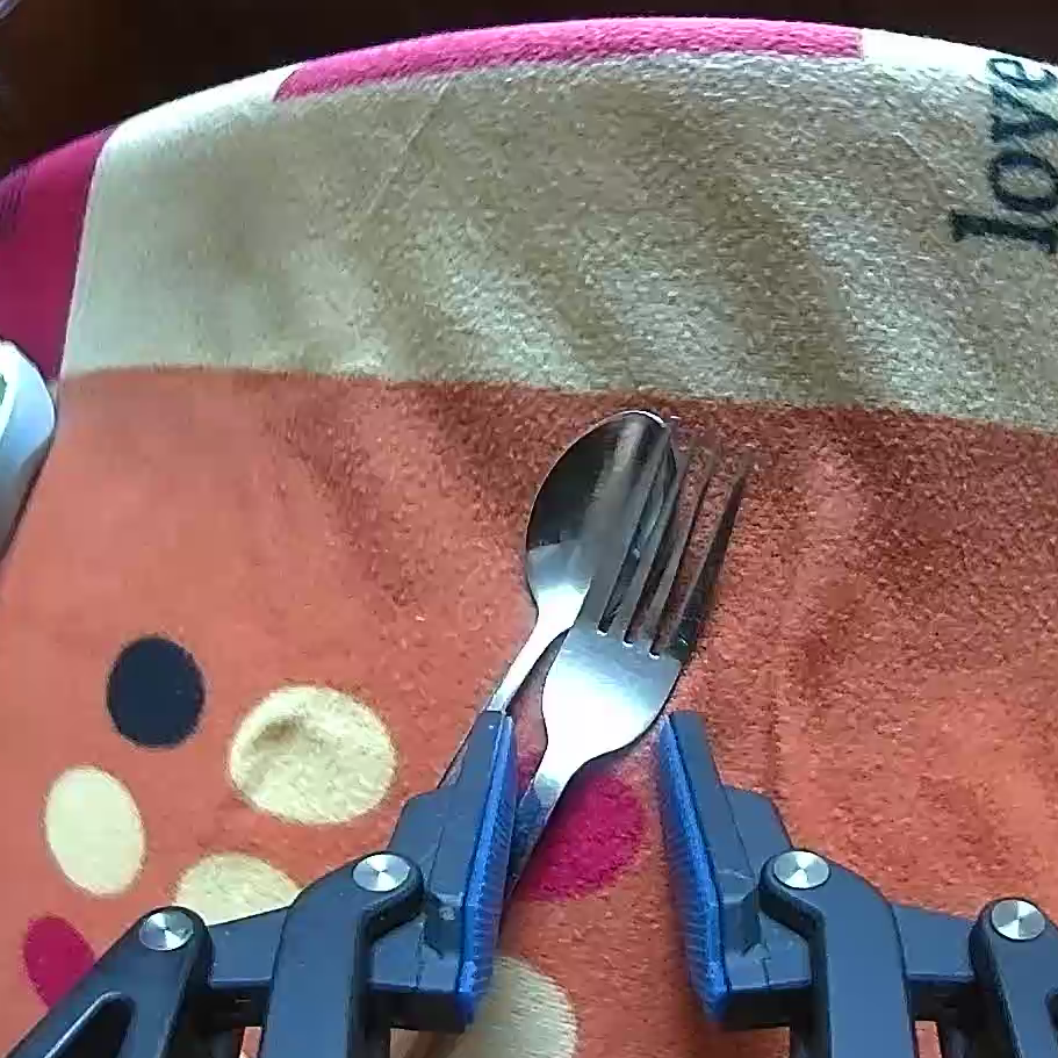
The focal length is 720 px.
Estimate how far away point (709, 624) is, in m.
0.131
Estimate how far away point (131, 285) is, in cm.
19.4
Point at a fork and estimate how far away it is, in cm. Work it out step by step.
Pixel: (614, 671)
Opposite edges: (511, 888), (720, 454)
Apparent size = √((720 − 511)² + (888 − 454)²) = 482 px
Physical size ≈ 9.1 cm
Distance from the camera = focal length × physical size / apparent size = 720 × 9.1 / 482 = 13.6 cm
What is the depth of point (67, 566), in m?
0.176
